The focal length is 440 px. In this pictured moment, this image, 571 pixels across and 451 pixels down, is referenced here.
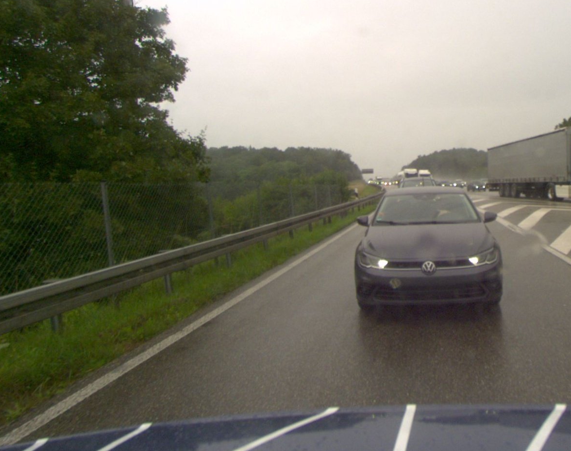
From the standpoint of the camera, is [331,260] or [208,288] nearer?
[208,288]

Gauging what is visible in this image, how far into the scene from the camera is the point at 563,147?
2040cm

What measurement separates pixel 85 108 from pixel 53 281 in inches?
116

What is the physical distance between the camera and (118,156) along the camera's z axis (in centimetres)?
869

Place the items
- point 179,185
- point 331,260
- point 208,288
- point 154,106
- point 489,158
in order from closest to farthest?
point 208,288
point 179,185
point 331,260
point 154,106
point 489,158

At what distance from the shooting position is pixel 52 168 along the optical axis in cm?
957

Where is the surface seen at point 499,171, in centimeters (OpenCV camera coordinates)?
(1626, -396, 3046)

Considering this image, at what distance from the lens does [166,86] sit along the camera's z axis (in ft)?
40.8

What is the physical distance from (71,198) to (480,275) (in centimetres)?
664

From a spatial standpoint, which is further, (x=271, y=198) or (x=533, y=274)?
(x=271, y=198)

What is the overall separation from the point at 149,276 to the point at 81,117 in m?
3.91

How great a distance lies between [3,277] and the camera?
26.0ft

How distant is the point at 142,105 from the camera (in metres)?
10.7

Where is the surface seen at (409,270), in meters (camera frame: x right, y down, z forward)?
(1.33, 0.49, 4.55)

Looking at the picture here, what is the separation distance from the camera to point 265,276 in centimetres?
900

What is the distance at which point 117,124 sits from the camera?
942 cm

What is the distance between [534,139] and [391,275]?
23877 millimetres

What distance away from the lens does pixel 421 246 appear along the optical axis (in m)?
4.98

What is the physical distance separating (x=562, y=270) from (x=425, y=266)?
399 cm

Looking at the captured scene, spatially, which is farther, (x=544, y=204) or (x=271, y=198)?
(x=271, y=198)

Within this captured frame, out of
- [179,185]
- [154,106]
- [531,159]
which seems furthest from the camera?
[531,159]

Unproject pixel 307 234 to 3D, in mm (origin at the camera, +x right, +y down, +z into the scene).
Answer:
(913, 307, 15280)

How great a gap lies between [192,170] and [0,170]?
10.4 feet
